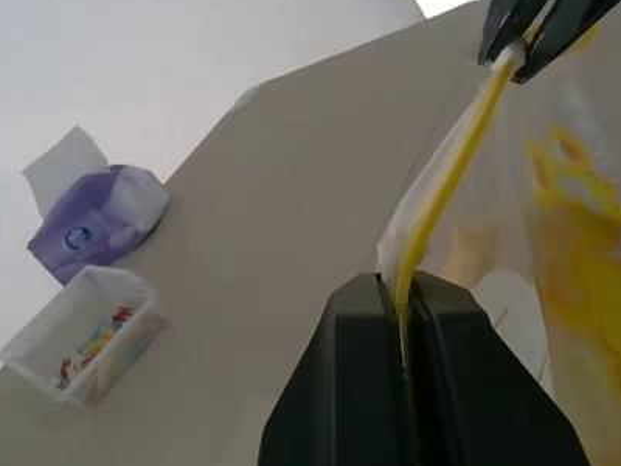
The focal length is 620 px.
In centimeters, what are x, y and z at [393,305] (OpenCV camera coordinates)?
(1.1, 1.0, 8.4)

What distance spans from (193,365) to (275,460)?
0.36 meters

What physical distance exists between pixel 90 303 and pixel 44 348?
0.05m

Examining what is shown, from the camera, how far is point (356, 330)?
7.3cm

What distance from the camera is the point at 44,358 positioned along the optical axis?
1.694ft

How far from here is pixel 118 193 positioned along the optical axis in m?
0.65

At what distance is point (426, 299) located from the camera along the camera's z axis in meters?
0.08

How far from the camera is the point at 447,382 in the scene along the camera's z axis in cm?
6.7

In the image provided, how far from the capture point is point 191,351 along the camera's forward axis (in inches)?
16.89

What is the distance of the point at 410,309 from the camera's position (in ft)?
0.27

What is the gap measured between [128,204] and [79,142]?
82 mm

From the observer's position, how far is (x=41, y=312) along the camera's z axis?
52.5 centimetres

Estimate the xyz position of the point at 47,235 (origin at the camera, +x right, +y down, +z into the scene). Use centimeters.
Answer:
(-27.9, 0.3, 66.0)

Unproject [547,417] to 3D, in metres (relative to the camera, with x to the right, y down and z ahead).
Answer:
(0.025, 0.020, 0.064)

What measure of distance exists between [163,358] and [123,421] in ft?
0.17

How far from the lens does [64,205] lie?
0.66 metres
